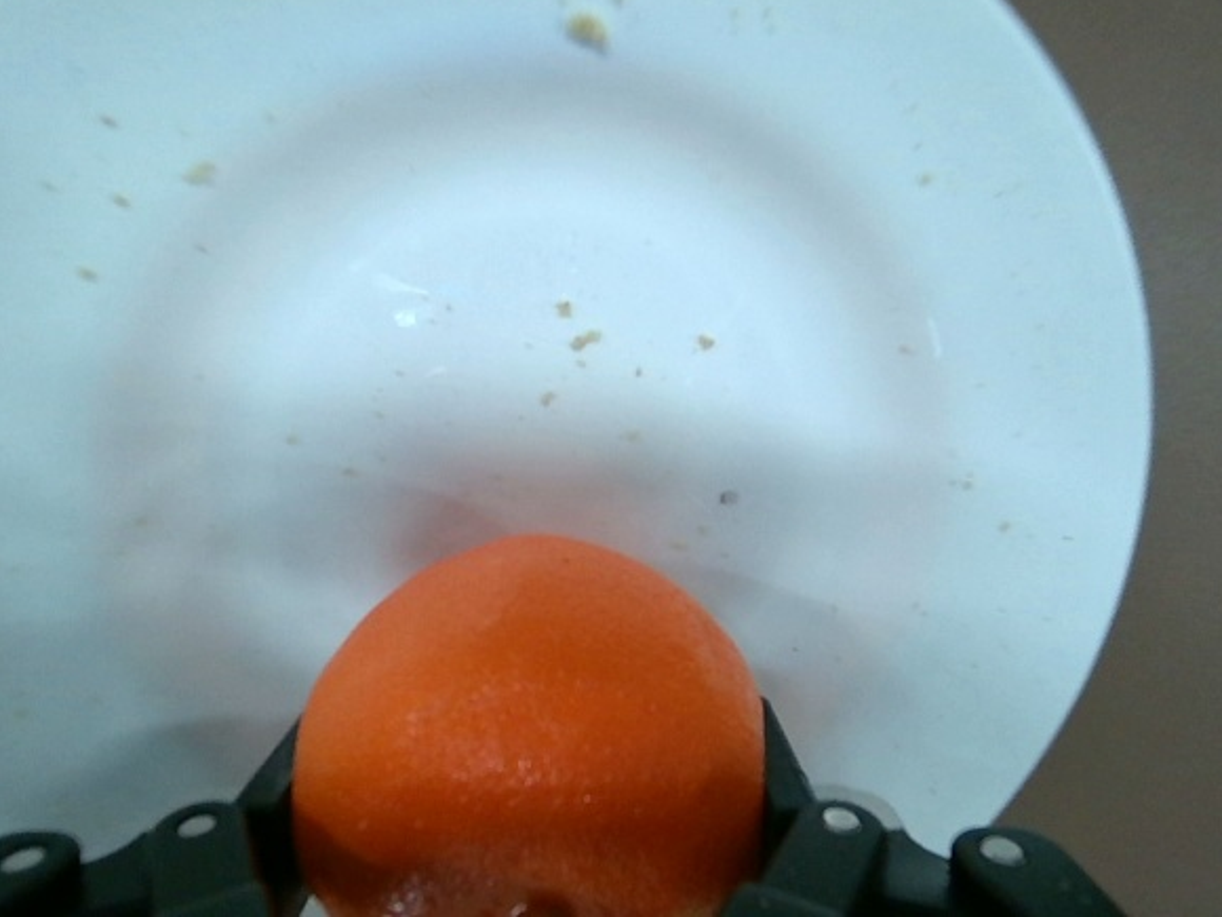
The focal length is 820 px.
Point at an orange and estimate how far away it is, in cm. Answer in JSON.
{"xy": [531, 743], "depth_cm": 10.7}
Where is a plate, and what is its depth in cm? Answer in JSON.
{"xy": [359, 243], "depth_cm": 14.4}
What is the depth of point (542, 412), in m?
0.161
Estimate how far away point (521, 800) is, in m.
0.104
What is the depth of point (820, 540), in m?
0.177
